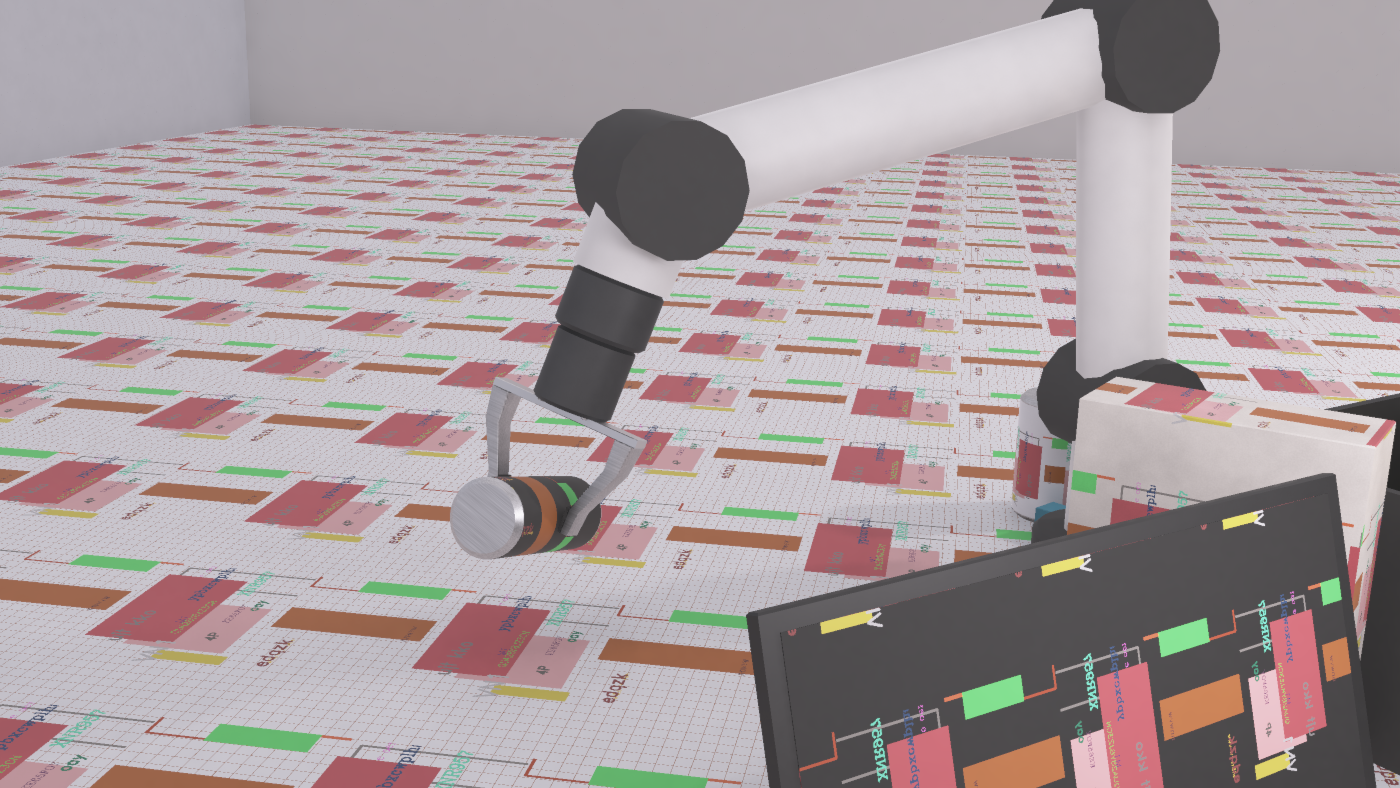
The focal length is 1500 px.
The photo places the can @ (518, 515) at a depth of 0.955 m.
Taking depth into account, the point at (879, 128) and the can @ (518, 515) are 0.353 m apart.
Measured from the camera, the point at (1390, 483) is 1.126 m away.
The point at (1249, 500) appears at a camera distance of 0.716 m.
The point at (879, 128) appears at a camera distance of 1.011 m.
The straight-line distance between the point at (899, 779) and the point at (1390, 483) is 0.696 m.
